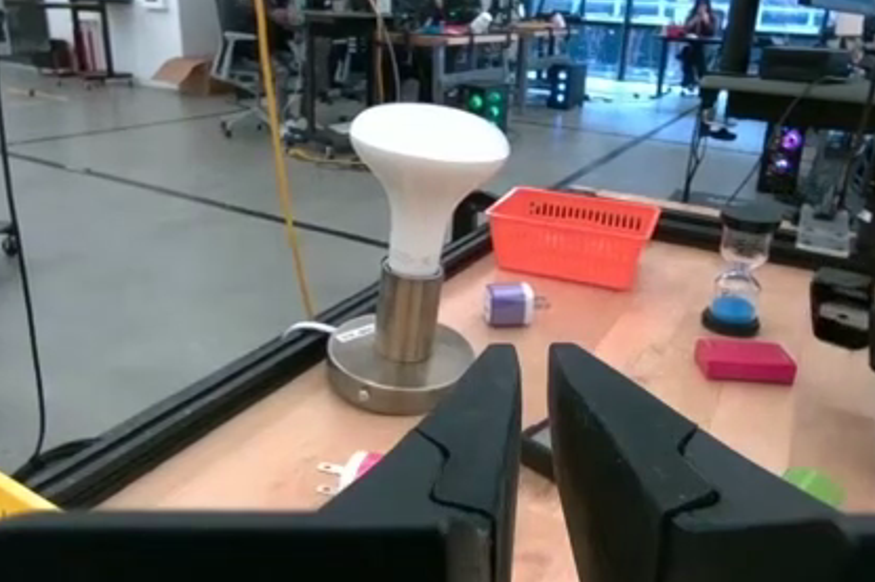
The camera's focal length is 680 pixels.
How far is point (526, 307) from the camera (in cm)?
53.5
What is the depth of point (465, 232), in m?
0.77
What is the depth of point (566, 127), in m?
4.49
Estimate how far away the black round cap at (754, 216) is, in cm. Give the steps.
Real span ≈ 4.4 cm
Opposite edges: (722, 216), (781, 216)
Span in pixels = 781 - 722 = 59 px
Distance = focal length · real span / span in pixels = 680 · 4.4 / 59 = 50.7 cm
